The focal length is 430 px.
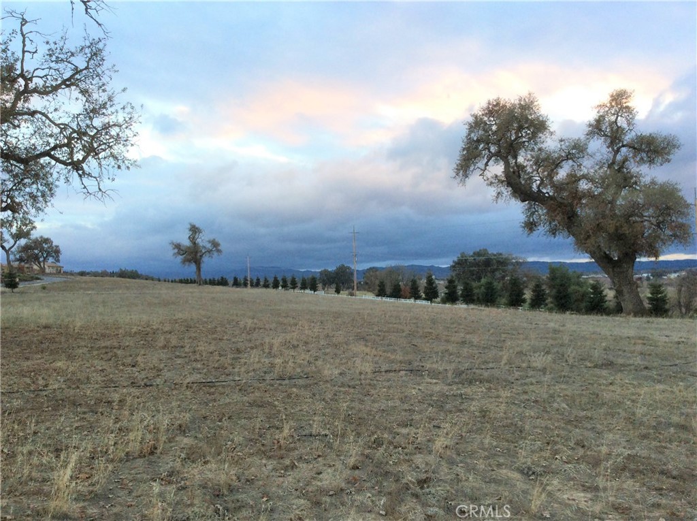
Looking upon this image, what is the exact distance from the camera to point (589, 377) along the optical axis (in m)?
7.43

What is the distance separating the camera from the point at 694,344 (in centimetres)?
1134

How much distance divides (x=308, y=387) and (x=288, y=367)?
141cm

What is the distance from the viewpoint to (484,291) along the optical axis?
48375 millimetres

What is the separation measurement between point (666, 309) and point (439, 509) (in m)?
38.9

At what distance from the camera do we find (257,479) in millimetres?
3547

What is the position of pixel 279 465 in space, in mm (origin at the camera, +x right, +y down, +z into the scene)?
(-620, 1839, 3824)

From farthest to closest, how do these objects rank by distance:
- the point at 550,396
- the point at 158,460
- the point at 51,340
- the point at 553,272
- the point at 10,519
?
the point at 553,272, the point at 51,340, the point at 550,396, the point at 158,460, the point at 10,519

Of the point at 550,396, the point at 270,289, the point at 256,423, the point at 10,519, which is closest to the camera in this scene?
the point at 10,519

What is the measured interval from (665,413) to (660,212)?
22.5 metres

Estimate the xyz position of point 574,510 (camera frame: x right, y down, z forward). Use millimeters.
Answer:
(1670, 1849, 3154)

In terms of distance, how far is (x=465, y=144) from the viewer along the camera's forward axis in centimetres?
3038

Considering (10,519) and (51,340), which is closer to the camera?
(10,519)

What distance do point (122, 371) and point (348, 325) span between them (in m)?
8.88

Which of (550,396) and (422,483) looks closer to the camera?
(422,483)

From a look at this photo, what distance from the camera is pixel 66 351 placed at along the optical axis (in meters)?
9.40

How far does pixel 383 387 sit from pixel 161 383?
3.49m

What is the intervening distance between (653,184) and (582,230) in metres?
4.51

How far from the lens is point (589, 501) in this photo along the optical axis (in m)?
3.27

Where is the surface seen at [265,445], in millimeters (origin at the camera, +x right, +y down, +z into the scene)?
(-827, 1845, 4262)

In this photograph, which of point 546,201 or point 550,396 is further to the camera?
point 546,201

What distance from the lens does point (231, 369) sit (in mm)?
7852

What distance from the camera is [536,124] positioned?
28.1m
